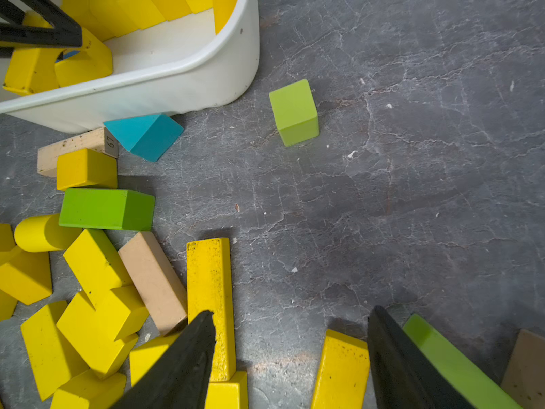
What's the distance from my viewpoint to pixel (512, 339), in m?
0.137 m
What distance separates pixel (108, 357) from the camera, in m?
0.184 m
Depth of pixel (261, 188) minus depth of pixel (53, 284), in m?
-0.034 m
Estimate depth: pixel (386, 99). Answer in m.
0.178 m
